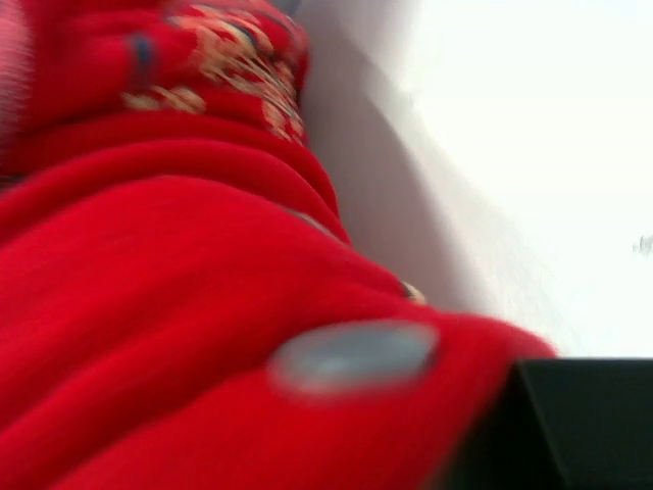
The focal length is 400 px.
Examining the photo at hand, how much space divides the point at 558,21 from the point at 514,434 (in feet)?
0.803

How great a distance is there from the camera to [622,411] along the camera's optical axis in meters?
0.031

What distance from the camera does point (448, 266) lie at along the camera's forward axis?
23.6 cm

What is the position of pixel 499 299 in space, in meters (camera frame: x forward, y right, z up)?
(0.209, 0.092, -0.029)

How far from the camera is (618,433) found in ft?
0.101

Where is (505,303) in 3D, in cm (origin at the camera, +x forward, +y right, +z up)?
(20.6, 9.4, -3.1)

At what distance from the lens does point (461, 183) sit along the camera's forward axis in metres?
0.242

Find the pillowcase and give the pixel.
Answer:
(154, 307)

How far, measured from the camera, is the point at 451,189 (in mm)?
246

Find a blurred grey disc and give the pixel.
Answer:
[352, 355]

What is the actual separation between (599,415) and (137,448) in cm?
5.2

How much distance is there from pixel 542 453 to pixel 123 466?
4.9cm

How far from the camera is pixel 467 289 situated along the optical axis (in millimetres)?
223

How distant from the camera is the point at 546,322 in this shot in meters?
0.190

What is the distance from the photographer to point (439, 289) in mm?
236
